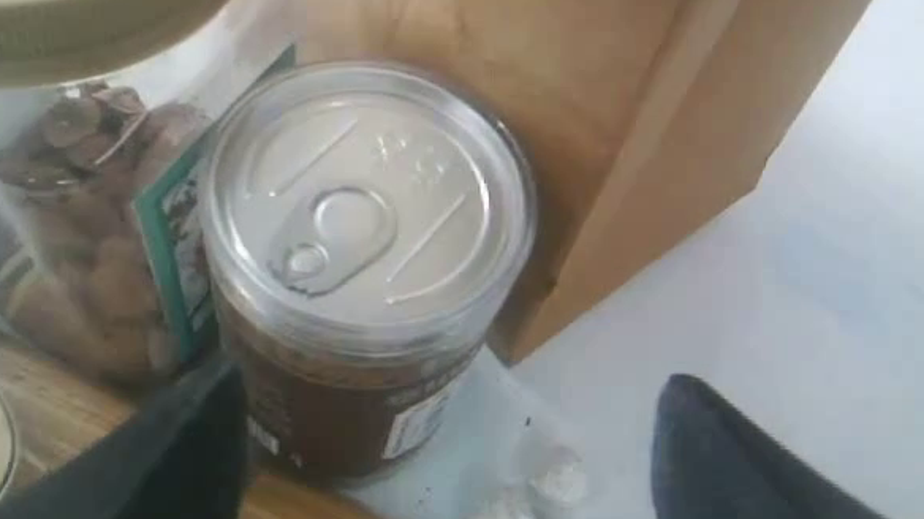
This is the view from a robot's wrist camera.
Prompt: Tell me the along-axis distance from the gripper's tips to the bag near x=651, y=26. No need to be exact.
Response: 6 centimetres

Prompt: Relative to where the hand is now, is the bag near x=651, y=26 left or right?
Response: Right

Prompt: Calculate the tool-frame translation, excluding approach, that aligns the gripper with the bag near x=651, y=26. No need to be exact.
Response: 4 centimetres to the right, 5 centimetres up

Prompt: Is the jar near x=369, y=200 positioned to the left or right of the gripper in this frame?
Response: Left

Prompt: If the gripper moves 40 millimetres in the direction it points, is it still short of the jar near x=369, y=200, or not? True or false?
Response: True

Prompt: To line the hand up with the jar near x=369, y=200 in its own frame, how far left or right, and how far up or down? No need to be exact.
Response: 2 centimetres to the left, 2 centimetres up

